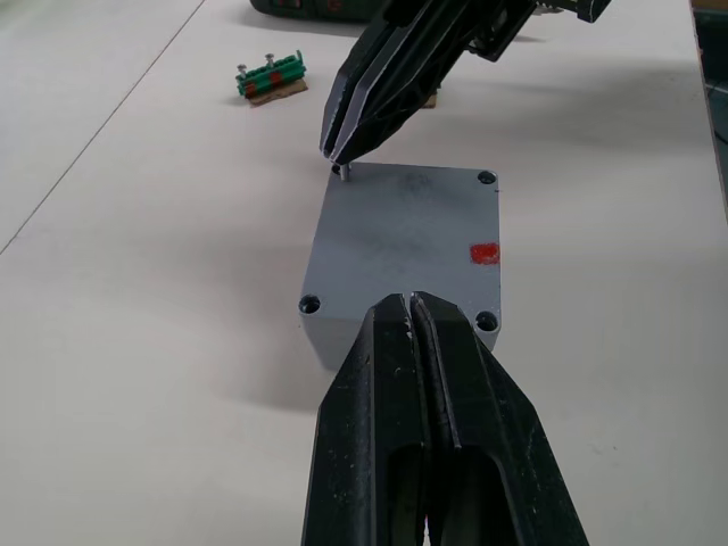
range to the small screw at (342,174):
17.9 centimeters
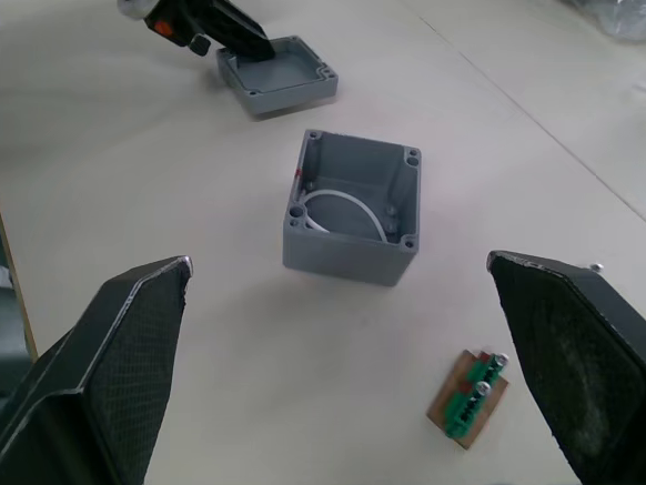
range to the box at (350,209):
27.0 centimeters
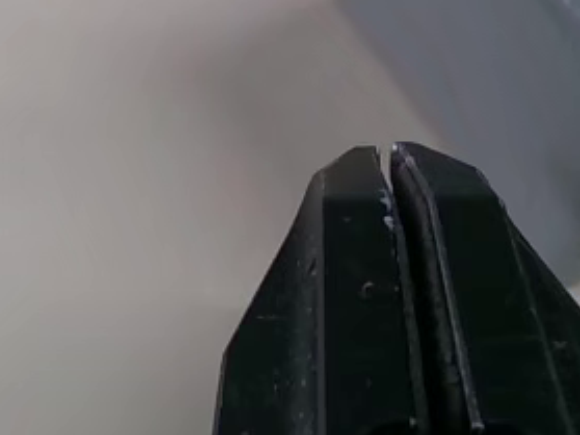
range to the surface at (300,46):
15.5 centimeters
